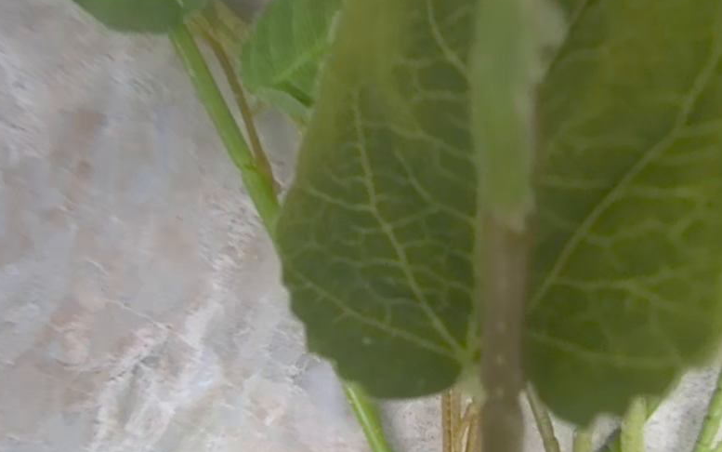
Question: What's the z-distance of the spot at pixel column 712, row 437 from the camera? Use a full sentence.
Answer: Looking through the camera, the spot at pixel column 712, row 437 is about 17.0 centimeters away.

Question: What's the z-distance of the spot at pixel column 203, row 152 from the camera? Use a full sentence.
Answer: Looking through the camera, the spot at pixel column 203, row 152 is about 18.0 centimeters away.

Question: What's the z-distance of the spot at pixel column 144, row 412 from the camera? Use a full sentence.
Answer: Looking through the camera, the spot at pixel column 144, row 412 is about 18.1 centimeters away.

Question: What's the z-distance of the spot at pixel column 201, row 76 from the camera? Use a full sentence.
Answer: Looking through the camera, the spot at pixel column 201, row 76 is about 17.3 centimeters away.

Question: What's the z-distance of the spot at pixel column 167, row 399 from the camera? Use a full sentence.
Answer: Looking through the camera, the spot at pixel column 167, row 399 is about 18.1 centimeters away.

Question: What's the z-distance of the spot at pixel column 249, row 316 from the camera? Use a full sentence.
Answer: Looking through the camera, the spot at pixel column 249, row 316 is about 18.0 centimeters away.

